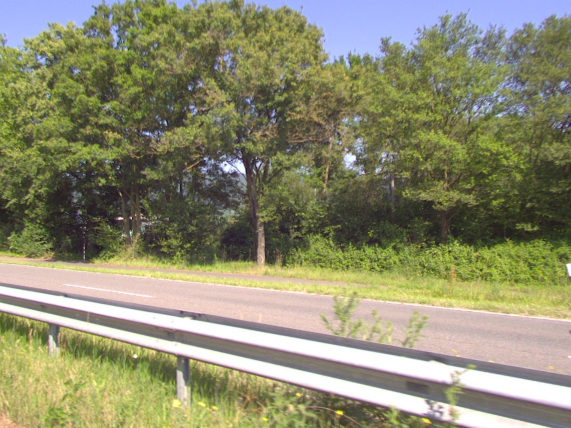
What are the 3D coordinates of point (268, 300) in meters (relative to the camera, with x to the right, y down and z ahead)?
(-0.43, 2.06, 12.37)

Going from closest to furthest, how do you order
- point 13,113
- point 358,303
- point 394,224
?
point 358,303 < point 394,224 < point 13,113

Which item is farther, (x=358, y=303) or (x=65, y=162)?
(x=65, y=162)

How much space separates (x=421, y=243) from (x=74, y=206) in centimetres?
2020

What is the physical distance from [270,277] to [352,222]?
9.19 meters

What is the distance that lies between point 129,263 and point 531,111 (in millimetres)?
19408

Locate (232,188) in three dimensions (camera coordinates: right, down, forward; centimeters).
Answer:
(-242, -110, 2237)

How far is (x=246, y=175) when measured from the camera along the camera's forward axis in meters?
20.9

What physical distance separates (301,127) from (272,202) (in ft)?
11.1

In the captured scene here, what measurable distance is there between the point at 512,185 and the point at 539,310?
17413 millimetres

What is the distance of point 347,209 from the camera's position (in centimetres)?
3010

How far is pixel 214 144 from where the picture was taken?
58.5ft

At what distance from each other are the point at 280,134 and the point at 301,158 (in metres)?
2.36

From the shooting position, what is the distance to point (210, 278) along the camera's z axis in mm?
19249

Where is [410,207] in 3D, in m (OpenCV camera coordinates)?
(6.65, -0.32, 27.72)

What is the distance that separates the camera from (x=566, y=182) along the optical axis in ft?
71.1

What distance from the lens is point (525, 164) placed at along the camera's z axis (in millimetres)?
21770

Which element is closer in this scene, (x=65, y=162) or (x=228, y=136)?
(x=228, y=136)

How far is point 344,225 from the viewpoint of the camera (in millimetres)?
27598

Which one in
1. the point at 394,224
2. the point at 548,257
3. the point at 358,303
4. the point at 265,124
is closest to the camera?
the point at 358,303

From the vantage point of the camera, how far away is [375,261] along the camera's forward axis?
2471 cm

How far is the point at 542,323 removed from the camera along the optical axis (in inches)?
392

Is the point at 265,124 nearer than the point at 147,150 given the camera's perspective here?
Yes
